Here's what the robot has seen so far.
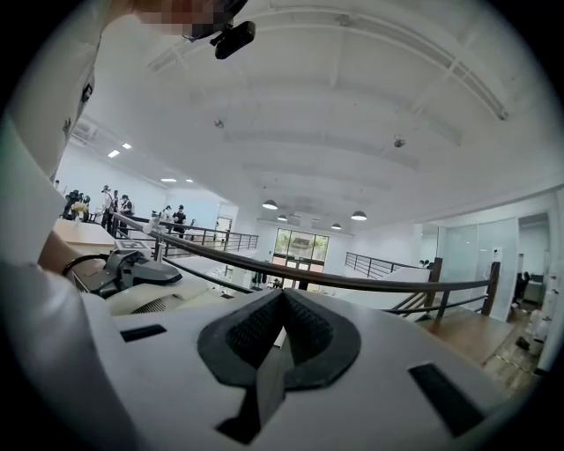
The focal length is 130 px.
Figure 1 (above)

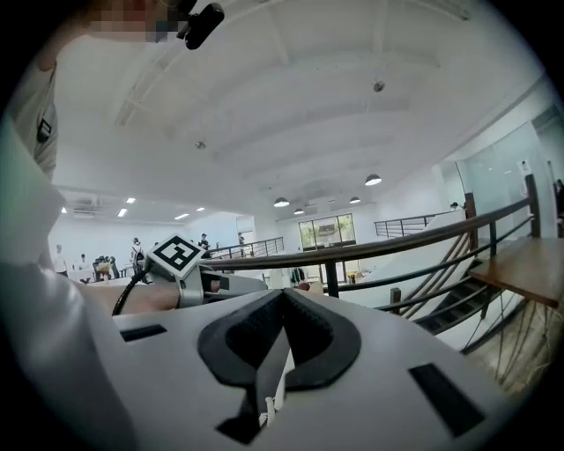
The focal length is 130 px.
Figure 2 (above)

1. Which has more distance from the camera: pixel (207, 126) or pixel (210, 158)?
Probably pixel (210, 158).
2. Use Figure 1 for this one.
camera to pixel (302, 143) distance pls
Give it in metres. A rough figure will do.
3.2 meters, roughly.
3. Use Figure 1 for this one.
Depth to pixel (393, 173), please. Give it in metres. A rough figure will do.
About 3.3 meters.
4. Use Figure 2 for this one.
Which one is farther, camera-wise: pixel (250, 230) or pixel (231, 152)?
Pixel (250, 230) is more distant.
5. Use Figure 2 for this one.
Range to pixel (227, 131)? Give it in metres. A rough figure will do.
Roughly 2.7 meters.
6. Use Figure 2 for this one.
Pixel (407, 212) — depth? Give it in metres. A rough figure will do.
The camera is 3.8 meters from pixel (407, 212).
